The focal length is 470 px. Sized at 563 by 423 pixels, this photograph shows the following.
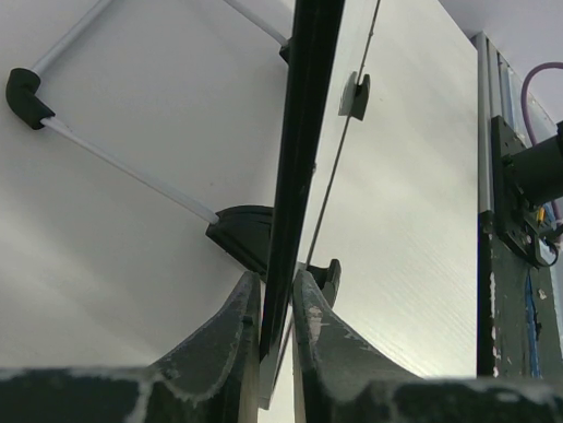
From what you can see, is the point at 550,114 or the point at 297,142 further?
the point at 550,114

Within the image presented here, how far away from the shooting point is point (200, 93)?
26.1 centimetres

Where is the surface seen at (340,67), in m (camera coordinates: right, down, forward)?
(0.047, -0.114, 0.374)

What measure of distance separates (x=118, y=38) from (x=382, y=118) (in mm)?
224

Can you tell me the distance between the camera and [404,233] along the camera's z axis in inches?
13.53

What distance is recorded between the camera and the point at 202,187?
0.235 metres

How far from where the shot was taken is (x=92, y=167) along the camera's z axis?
0.659 feet

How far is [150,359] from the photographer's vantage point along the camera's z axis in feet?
0.603

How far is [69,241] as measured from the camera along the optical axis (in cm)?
18.1

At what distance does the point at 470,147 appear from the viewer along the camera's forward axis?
49.8 cm

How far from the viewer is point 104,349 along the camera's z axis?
0.174 m

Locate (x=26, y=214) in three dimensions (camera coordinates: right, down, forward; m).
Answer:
(-0.095, 0.001, 0.175)

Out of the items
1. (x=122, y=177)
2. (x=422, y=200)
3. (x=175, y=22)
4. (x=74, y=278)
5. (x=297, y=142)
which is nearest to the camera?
(x=297, y=142)

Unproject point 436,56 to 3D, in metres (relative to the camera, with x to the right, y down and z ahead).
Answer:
(0.176, -0.176, 0.536)

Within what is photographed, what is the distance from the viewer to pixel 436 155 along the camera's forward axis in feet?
1.425

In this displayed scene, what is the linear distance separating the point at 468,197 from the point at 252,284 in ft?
1.211

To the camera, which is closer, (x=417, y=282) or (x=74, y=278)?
(x=74, y=278)

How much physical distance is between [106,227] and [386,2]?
1.380ft

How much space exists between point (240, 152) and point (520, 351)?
29.6cm

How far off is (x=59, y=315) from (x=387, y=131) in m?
0.295

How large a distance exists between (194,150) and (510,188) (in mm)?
378

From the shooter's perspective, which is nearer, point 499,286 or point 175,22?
point 175,22

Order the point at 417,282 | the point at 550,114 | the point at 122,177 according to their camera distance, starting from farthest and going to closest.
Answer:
the point at 550,114
the point at 417,282
the point at 122,177
